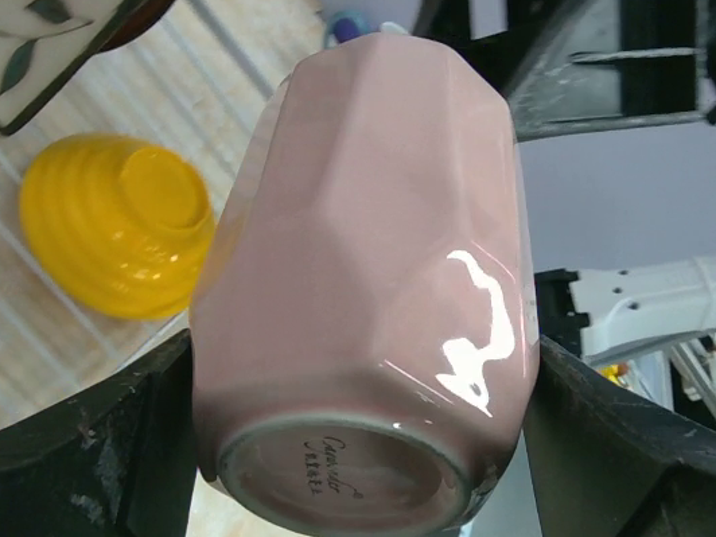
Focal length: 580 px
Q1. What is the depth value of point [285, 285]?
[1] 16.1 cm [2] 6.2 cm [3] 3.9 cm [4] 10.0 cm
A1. 4

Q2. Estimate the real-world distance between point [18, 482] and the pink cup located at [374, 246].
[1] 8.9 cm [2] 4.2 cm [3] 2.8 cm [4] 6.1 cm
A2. 4

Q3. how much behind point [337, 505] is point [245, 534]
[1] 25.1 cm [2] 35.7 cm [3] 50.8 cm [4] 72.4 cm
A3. 1

